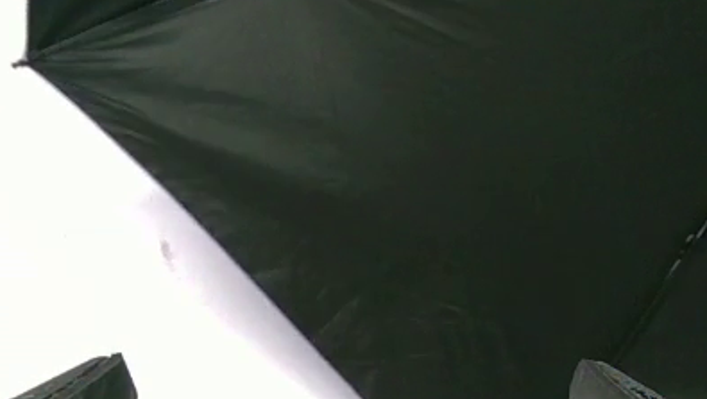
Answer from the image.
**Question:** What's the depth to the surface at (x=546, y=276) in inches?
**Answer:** 19.0 inches.

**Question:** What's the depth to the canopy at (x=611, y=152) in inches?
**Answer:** 18.8 inches.

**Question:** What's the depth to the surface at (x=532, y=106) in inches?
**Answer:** 18.6 inches.

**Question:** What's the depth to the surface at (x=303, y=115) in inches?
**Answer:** 18.5 inches.

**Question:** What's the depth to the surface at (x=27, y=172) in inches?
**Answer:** 23.5 inches.

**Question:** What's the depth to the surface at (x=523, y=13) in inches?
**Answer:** 18.2 inches.

